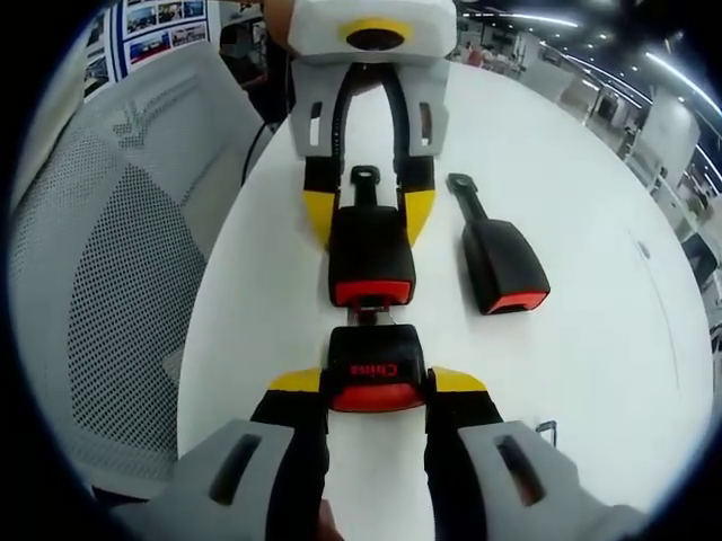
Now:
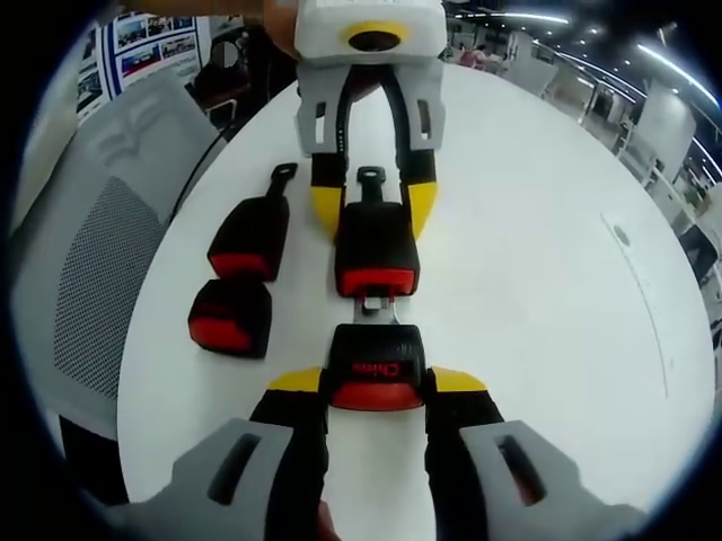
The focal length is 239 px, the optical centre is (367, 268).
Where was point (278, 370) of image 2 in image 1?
hidden
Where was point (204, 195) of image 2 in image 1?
[265, 188]
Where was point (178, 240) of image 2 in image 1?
[243, 242]
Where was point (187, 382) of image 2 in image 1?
hidden
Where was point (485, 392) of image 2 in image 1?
on the gripper
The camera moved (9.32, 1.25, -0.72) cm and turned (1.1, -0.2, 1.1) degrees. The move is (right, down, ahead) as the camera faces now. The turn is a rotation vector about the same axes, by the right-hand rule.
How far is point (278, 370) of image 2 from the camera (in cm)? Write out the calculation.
Same point in image 1: hidden, so can't triangulate
Depth ≈ 13.4 cm
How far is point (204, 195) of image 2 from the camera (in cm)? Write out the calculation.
Same point in image 1: (265, 188)
Lens distortion: too large to triangulate
Depth ≈ 23.6 cm
